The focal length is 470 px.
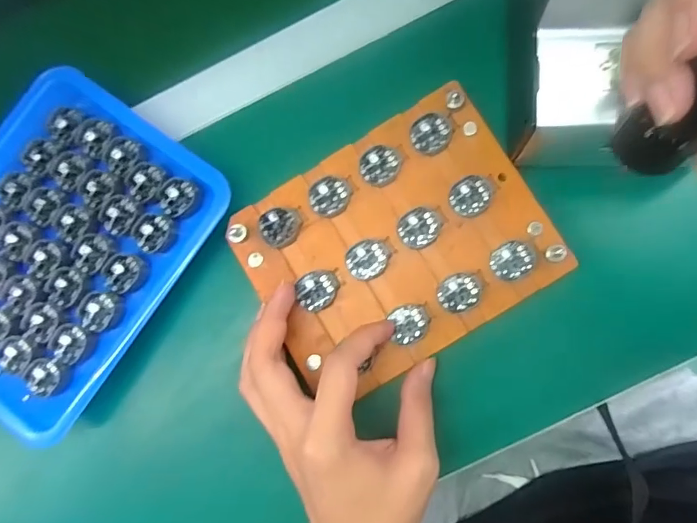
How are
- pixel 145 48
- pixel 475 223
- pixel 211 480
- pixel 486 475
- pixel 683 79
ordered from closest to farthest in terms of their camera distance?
pixel 683 79
pixel 475 223
pixel 486 475
pixel 145 48
pixel 211 480

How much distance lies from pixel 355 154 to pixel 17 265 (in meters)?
0.251

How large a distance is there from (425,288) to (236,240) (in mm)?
129

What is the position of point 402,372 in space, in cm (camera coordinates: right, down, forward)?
(3.5, 7.1, 29.6)

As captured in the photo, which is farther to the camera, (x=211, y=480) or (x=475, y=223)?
(x=211, y=480)

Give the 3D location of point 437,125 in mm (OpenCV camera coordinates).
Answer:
(60, -90, 305)

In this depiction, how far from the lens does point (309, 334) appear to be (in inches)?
12.15

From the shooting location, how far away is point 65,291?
343 millimetres

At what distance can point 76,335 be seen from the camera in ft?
1.122

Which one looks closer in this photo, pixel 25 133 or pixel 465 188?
pixel 465 188

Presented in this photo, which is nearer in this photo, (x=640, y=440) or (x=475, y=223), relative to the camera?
(x=475, y=223)

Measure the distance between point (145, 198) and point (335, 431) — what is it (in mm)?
212

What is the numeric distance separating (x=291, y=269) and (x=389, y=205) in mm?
78

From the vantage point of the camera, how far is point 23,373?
0.340 meters

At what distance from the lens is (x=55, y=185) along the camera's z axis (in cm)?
35.3

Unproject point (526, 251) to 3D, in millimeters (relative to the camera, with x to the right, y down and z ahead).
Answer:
(113, -6, 288)

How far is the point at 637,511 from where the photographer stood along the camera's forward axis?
28.3cm

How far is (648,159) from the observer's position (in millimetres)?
192

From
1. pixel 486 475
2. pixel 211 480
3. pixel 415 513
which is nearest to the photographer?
pixel 415 513

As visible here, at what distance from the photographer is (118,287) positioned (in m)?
0.338

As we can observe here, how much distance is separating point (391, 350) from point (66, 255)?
23.6 cm

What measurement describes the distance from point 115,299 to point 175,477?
64.4 centimetres

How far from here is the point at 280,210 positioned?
0.314 meters
